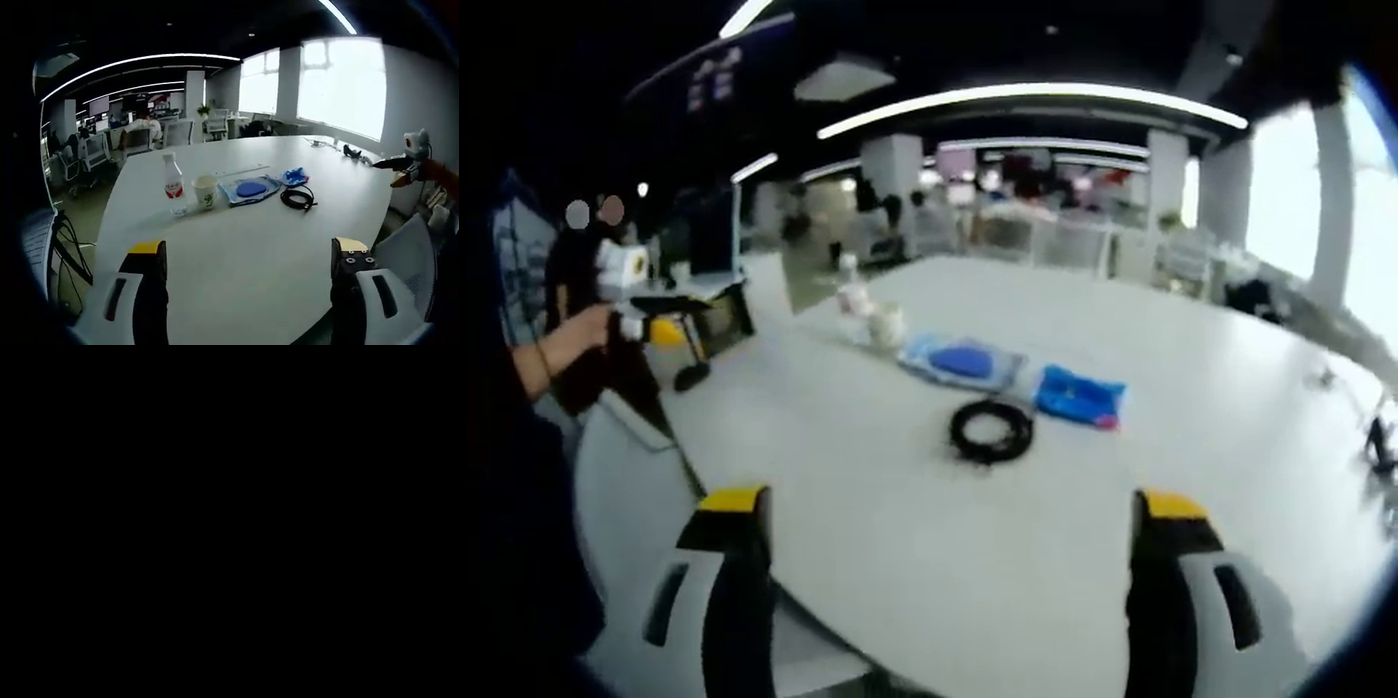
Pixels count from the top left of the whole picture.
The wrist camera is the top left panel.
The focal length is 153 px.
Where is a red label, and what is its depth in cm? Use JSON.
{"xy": [173, 185], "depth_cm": 34.4}
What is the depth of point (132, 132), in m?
1.61
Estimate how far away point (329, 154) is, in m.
1.03
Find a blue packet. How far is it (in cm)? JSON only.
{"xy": [294, 176], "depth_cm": 61.2}
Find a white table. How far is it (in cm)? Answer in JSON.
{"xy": [237, 251], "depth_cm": 30.2}
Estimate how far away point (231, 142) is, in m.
1.15
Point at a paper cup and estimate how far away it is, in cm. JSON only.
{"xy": [205, 191], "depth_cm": 39.0}
